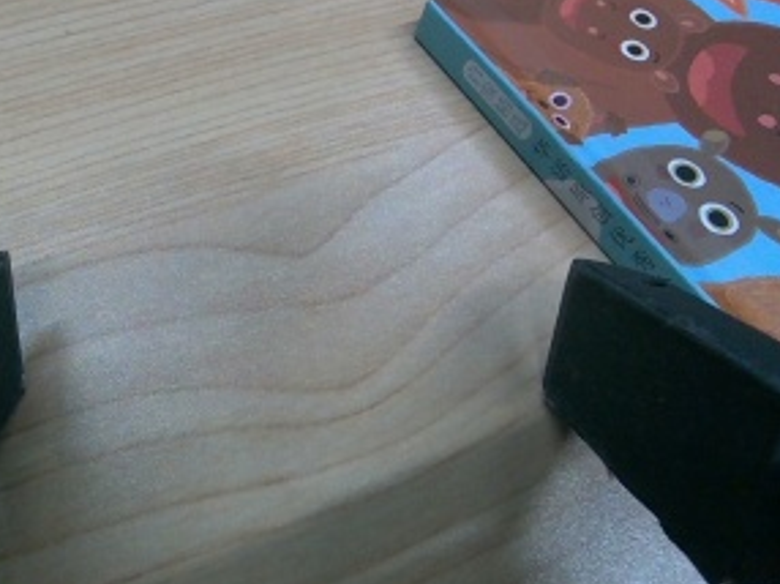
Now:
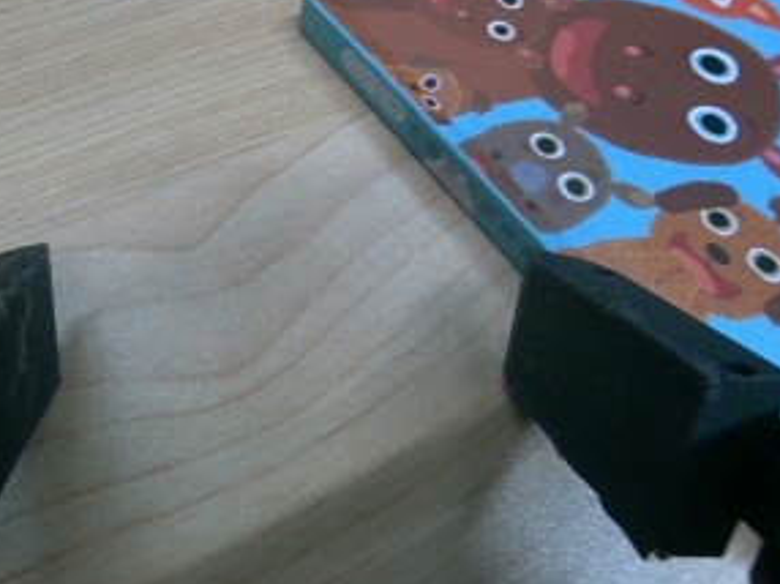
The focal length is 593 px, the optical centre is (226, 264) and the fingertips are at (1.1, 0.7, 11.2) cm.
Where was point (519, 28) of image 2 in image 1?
[654, 49]
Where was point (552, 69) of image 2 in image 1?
[690, 94]
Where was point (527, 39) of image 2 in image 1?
[663, 61]
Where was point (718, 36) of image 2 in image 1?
out of view
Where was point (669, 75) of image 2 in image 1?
out of view
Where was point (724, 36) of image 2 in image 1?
out of view
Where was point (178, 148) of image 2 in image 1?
[291, 151]
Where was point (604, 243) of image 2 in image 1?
[750, 280]
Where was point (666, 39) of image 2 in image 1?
out of view
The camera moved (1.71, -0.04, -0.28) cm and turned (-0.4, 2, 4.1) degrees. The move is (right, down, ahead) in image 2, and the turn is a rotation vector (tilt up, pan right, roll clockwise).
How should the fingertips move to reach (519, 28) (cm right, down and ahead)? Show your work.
Same point in image 1: (654, 49)
Lens distortion: small
Without the rotation = (654, 49) rotated by (0.4, -2, -4.1) degrees = (608, 21)
Shift in x = 608 - 519 = 89 px
Pixels from centre = 608 - 226 = 382 px
Depth = (focal length * move right - pixels from centre * move ahead) / shift = (593 * 1.71 - 382 * (-0.28)) / 89 = (1014.03 - (-106.96)) / 89 = 1120.99 / 89 = 12.6 cm
Right of the camera = (x - centre x) * depth / focal length = (519 - 226) * 12.6 / 593 = 6.2 cm
Down from the camera = (y - centre y) * depth / focal length = (28 - 264) * 12.6 / 593 = -5.0 cm
From the fingertips = (right, down, depth) - fingertips = (6.2, -5.0, 12.6) - (1.1, 0.7, 11.2) = (5.1, -5.7, 1.4) cm
Between the fingers? no
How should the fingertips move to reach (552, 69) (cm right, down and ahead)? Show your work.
Same point in image 1: (690, 94)
Lens distortion: small
Without the rotation = (690, 94) rotated by (0.4, -2, -4.1) degrees = (645, 63)
Shift in x = 645 - 552 = 93 px
Pixels from centre = 645 - 226 = 419 px
Depth = (focal length * move right - pixels from centre * move ahead) / shift = (593 * 1.71 - 419 * (-0.28)) / 93 = (1014.03 - (-117.32)) / 93 = 1131.35 / 93 = 12.2 cm
Right of the camera = (x - centre x) * depth / focal length = (552 - 226) * 12.2 / 593 = 6.7 cm
Down from the camera = (y - centre y) * depth / focal length = (69 - 264) * 12.2 / 593 = -4.0 cm
From the fingertips = (right, down, depth) - fingertips = (6.7, -4.0, 12.2) - (1.1, 0.7, 11.2) = (5.6, -4.7, 1.0) cm
Between the fingers? no
